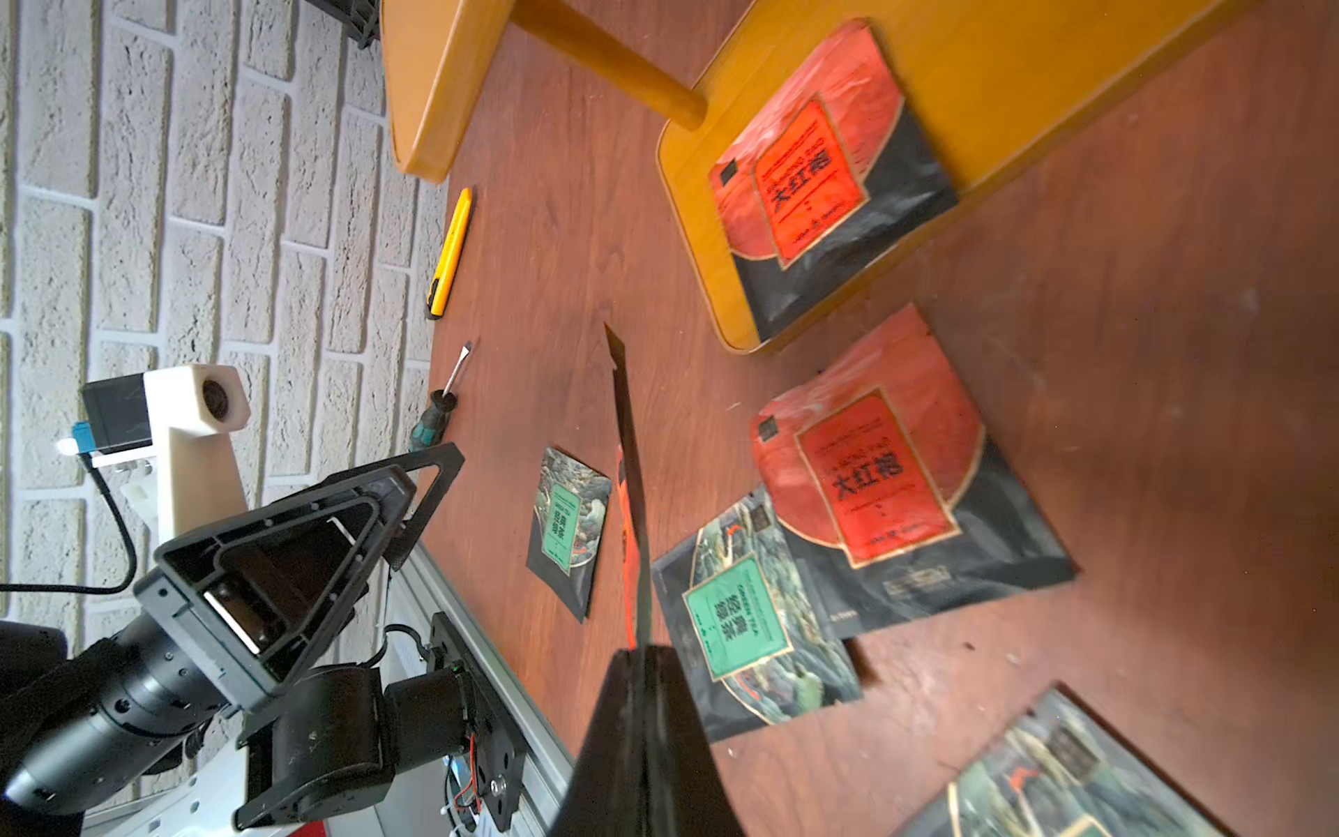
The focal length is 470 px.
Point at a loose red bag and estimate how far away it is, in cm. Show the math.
Location: (886, 479)
Endpoints: (796, 560), (992, 440)
Span in pixels = √((992 − 796)² + (560 − 440)²) = 230 px
True span ≈ 7.9 cm
Depth = focal length × true span / span in pixels = 470 × 7.9 / 230 = 16.1 cm
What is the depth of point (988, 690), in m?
0.14
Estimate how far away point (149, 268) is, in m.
0.48
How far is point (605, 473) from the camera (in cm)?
29.1
